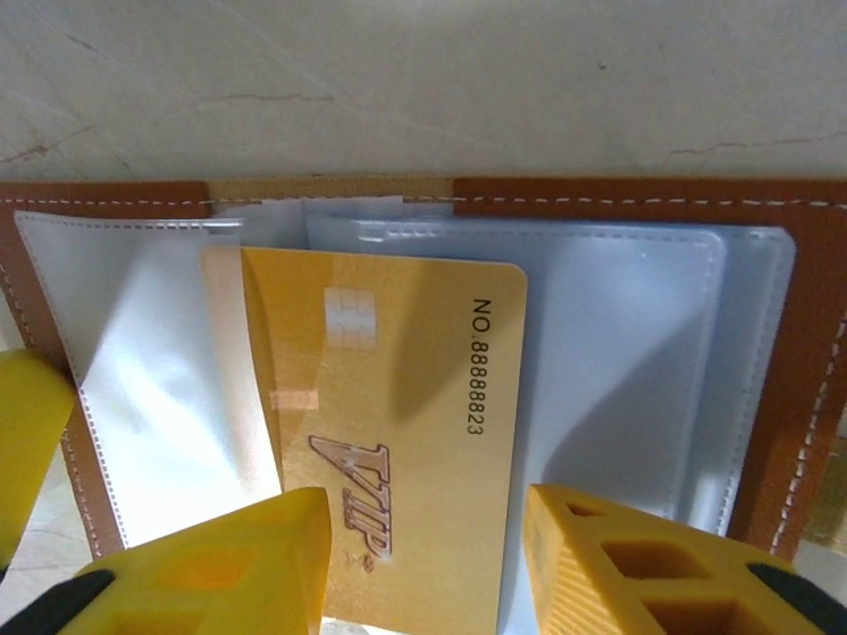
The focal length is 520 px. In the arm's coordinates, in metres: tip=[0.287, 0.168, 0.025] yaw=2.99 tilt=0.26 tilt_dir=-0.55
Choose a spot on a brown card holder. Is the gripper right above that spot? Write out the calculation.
Brown card holder: pixel (803, 393)
Going straight down, the gripper lands at: (432, 494)
Error right in the picture ≈ 0.058 m
Error up in the picture ≈ 0.026 m
Picture right, in the arm's axes = (cos(yaw), sin(yaw)) = (cos(2.99), sin(2.99)) = (-0.989, 0.151)
Picture up, in the arm's axes = (-sin(yaw), cos(yaw)) = (-0.151, -0.989)
Move = error right · picture right + error up · picture up = 0.058 · (-0.989, 0.151) + 0.026 · (-0.151, -0.989) = (-0.061, -0.017) m
Target = tip + move = (0.287, 0.168) + (-0.061, -0.017) = (0.226, 0.151) m
Distance to move = √((-0.061)² + (-0.017)²) = 0.063 m
Lined up (within 0.02 m)? 0.063 ≥ 0.02, so no
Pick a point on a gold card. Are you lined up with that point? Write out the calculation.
Gold card: pixel (387, 357)
Going straight down, the gripper lands at: (432, 494)
Error right in the picture ≈ -0.008 m
Error up in the picture ≈ 0.028 m
Picture right, in the arm's axes = (cos(yaw), sin(yaw)) = (cos(2.99), sin(2.99)) = (-0.989, 0.151)
Picture up, in the arm's axes = (-sin(yaw), cos(yaw)) = (-0.151, -0.989)
Move = error right · picture right + error up · picture up = -0.008 · (-0.989, 0.151) + 0.028 · (-0.151, -0.989) = (0.004, -0.029) m
Target = tip + move = (0.287, 0.168) + (0.004, -0.029) = (0.291, 0.139) m
Distance to move = √(0.004² + (-0.029)²) = 0.029 m
Lined up (within 0.02 m)? 0.029 ≥ 0.02, so no
